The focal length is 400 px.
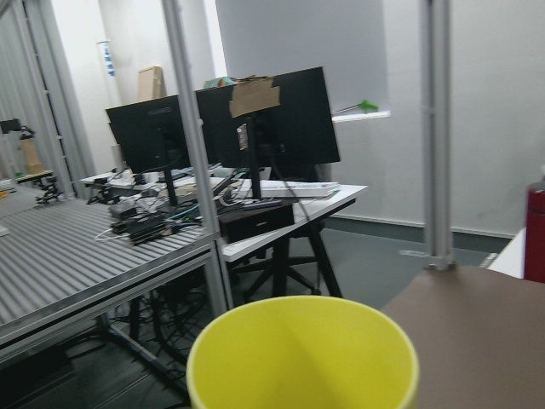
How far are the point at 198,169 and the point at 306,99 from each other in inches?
19.36

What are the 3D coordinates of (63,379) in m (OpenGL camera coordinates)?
(-0.540, -0.448, -1.016)

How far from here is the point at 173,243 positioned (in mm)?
1014

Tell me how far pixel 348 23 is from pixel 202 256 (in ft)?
7.486

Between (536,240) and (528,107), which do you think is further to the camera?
(528,107)

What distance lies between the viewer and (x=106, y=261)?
0.974 metres

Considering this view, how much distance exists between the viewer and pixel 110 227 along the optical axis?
126.0 cm

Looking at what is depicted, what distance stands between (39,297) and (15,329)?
0.096m

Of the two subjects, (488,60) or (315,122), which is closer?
(315,122)

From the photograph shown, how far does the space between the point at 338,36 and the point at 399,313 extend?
2649 millimetres

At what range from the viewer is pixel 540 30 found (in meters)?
1.933

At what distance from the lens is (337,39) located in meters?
2.800

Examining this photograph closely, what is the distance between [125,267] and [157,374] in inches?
35.05

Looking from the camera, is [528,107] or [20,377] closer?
[20,377]

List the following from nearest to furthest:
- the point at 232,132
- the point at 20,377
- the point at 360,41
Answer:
1. the point at 20,377
2. the point at 232,132
3. the point at 360,41

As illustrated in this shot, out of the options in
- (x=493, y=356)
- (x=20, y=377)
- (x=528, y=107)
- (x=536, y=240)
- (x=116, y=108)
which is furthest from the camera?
(x=528, y=107)

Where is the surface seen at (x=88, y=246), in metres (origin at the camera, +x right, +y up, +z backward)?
(-0.515, -0.114, -1.108)

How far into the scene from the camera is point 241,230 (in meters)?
1.168

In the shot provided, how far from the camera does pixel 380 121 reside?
268.1 centimetres

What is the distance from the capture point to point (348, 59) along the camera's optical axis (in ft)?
9.136

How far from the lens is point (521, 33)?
1.991 meters

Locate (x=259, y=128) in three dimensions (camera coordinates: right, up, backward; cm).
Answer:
(-4.8, 27.8, -141.1)

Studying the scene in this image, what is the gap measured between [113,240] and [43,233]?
373 mm
